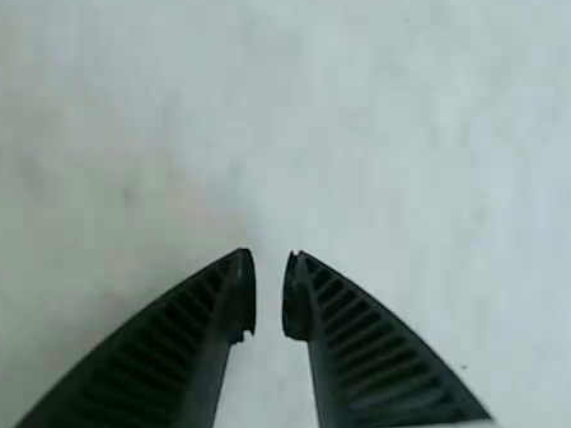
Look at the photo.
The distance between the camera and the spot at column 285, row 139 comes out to 160 mm.
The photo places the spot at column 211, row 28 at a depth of 158 mm.
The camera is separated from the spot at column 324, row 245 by 163 mm.
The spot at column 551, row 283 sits 179 mm from the camera.
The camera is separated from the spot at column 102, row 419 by 85 mm.
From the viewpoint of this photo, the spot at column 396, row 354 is 99 mm away.
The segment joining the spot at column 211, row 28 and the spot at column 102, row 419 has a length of 110 mm.
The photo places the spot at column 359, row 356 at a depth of 99 mm.
